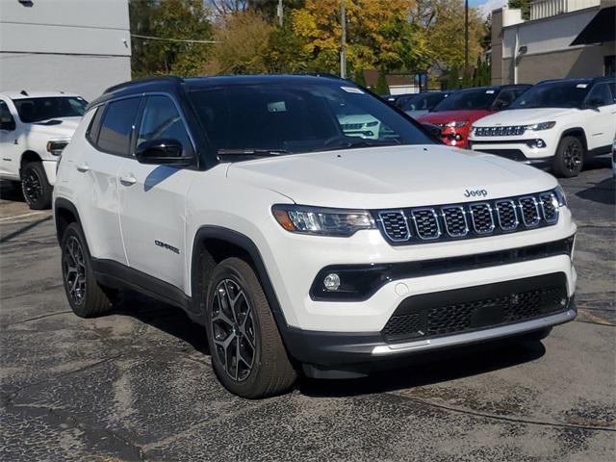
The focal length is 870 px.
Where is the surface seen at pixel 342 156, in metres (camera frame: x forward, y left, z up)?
(5.01, -0.20, 0.43)

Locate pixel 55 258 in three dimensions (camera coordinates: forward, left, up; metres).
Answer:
(9.81, 2.85, -0.31)

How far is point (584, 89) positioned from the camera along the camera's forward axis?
14836 millimetres

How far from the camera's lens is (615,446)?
13.2 ft

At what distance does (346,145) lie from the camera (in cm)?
534

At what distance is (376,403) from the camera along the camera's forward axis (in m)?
4.66

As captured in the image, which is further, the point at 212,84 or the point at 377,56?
the point at 377,56

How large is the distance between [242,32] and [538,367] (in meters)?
45.0

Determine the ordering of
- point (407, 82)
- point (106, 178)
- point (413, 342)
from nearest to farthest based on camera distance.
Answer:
1. point (413, 342)
2. point (106, 178)
3. point (407, 82)

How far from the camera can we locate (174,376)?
17.5ft

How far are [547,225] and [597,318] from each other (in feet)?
5.97

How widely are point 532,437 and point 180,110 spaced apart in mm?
2859

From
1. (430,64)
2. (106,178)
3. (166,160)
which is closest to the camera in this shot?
(166,160)

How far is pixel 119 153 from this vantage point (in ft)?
20.5

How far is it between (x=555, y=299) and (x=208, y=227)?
76.1 inches

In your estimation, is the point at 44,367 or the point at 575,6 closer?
the point at 44,367

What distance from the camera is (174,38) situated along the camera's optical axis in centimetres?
5409

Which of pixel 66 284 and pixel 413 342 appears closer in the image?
pixel 413 342

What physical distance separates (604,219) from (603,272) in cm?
272

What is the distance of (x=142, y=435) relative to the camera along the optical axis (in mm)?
4461

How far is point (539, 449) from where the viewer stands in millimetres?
4008

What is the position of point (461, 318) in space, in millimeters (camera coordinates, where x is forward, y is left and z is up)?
(4352, -767, -435)

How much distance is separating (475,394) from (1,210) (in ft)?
38.4
